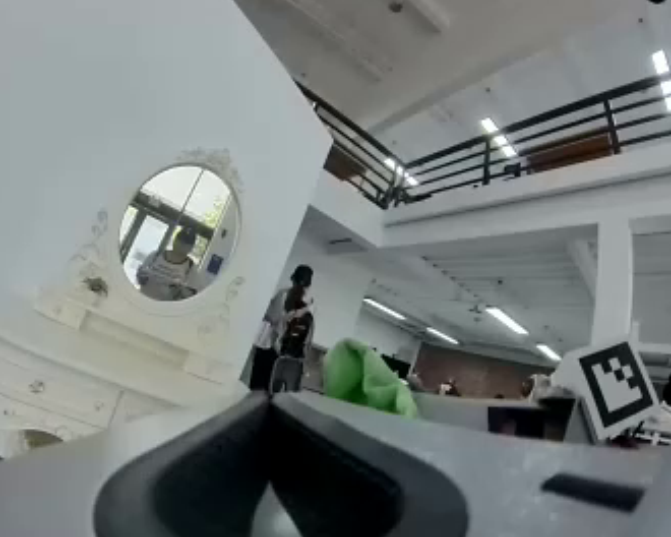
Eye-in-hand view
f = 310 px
distance from the spot at pixel column 332, row 212 to the spot at pixel column 342, row 127 (feet): 5
the spot at pixel column 342, row 127 vs the spot at pixel column 19, row 194 farther: spot at pixel column 342, row 127
estimated 3D distance, the spot at pixel column 19, row 194 to the spot at pixel column 519, row 269 (feet): 16
viewer distance to the spot at pixel column 519, row 269 (feet): 13
which nearer the spot at pixel column 430, row 86 or the spot at pixel column 360, row 86: spot at pixel column 430, row 86
the spot at pixel column 332, row 212 depth (feet): 12
depth to the spot at pixel column 440, row 194 (feet): 12
distance the spot at pixel column 440, row 194 to the spot at pixel column 360, row 86 (feet): 11
